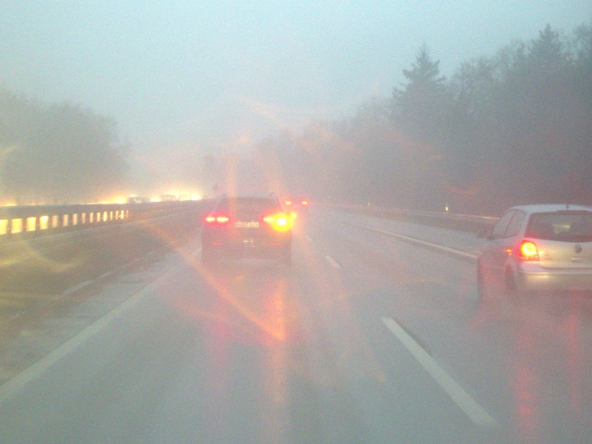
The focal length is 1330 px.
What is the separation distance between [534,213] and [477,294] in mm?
1197

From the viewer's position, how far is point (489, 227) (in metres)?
16.3

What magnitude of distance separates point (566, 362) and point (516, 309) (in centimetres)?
89

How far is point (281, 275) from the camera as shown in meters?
26.0

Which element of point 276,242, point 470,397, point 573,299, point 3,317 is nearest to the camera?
point 470,397

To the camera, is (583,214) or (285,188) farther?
(285,188)

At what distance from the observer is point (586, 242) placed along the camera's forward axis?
16138 mm

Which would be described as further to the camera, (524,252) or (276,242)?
(276,242)

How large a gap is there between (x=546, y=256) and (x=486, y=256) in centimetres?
72

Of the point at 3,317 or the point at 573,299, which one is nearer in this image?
the point at 3,317

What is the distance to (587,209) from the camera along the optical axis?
53.2 feet

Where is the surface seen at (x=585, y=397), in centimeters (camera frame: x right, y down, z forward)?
(350, 211, 1609)

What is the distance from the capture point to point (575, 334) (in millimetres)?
16079

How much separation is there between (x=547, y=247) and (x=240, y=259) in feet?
34.6

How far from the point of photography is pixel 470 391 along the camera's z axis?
10.3 meters

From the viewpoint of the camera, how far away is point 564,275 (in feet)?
53.1

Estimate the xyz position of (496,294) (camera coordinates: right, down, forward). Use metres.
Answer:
(2.45, 0.88, 16.23)

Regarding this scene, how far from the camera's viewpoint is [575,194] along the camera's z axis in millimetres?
16142

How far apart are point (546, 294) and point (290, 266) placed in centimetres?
1011

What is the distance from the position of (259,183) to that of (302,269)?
6.09 ft

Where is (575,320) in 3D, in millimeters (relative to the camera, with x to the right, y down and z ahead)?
(3384, 1177, 16121)

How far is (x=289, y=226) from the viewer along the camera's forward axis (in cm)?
2595

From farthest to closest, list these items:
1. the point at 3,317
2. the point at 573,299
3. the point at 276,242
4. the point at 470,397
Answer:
the point at 276,242, the point at 573,299, the point at 3,317, the point at 470,397
